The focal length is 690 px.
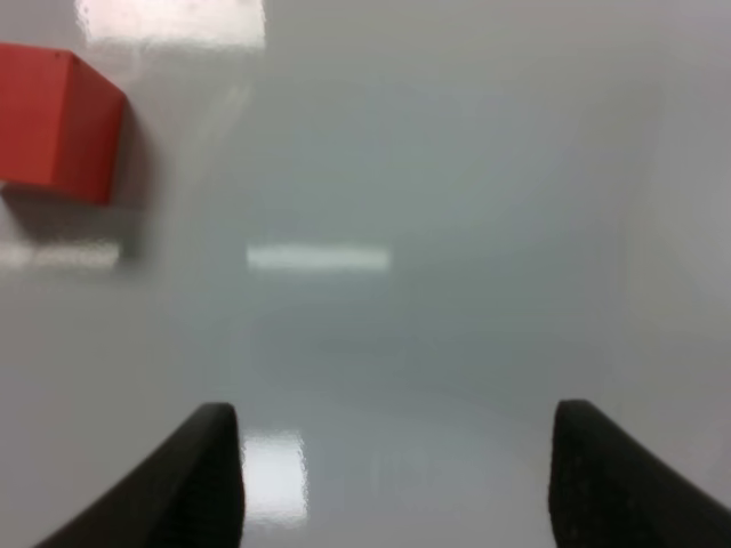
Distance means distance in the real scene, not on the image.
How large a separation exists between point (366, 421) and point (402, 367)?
70mm

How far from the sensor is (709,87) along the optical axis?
76.3 centimetres

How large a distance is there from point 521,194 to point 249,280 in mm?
305

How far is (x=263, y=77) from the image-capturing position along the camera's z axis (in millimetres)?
720

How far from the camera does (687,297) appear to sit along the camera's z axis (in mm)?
763

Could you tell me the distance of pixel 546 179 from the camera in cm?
74.7

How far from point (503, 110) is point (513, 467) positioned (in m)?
0.385

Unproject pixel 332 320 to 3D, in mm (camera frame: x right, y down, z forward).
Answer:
(-32, 44, 727)

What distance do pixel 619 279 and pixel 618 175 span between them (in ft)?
0.371

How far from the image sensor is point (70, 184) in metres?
0.634

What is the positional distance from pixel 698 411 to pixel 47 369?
0.693 metres

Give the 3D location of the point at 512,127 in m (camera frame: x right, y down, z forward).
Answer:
(0.161, -0.163, 0.744)

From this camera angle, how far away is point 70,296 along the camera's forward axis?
0.705 m

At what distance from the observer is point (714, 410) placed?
766 millimetres

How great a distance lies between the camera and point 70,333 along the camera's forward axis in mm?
705

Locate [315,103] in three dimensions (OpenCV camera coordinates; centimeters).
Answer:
(-5.0, -18.4, 72.4)

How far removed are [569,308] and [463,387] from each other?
0.144m

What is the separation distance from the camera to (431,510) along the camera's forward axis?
0.736m
